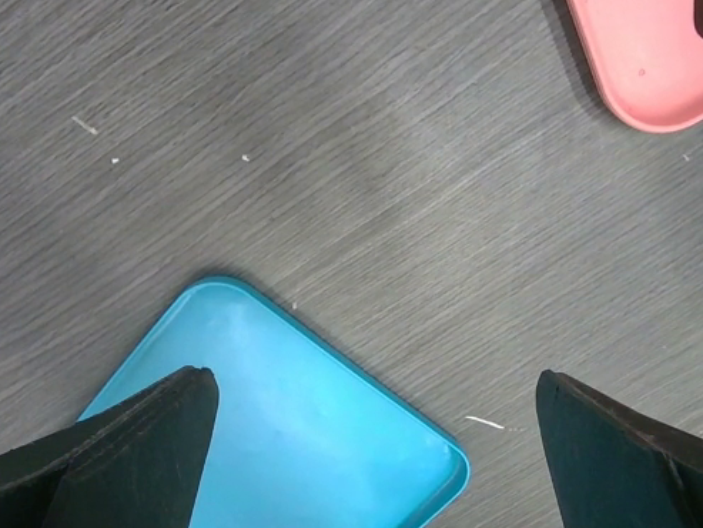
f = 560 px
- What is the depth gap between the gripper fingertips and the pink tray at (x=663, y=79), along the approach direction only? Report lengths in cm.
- I'd say 15.9 cm.
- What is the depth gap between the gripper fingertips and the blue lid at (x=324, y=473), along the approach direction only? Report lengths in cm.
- I'd say 4.9 cm.
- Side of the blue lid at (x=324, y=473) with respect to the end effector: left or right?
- The answer is left.
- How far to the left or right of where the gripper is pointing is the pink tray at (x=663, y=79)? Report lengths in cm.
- For the pink tray at (x=663, y=79): 13.0 cm to the right.
